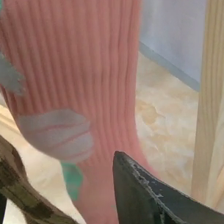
Pixel (193, 23) vs the rack post seen at (222, 62): how much deeper into the scene is the first? Give it in meters. Tell me briefly.
0.312 metres more distance.
Need depth of pixel (217, 29) from the camera. Give it in meters. Tell me briefly.
It's roughly 0.147 metres from the lens.
Does pixel (183, 114) lie farther from the camera than pixel (117, 161)? (Y/N)
Y
Taking 0.23 metres as the threshold, is pixel (163, 20) beyond it from the camera? (Y/N)
Y
What's the range from the camera to pixel (170, 100)? Give it in meters. Tell me briefly.
Depth: 0.494 metres.
